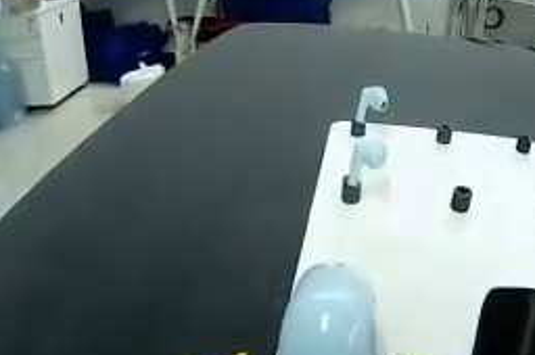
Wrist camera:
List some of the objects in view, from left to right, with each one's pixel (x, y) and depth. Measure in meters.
light blue earbud: [373, 99]; 0.287 m
light blue earbud: [373, 153]; 0.221 m

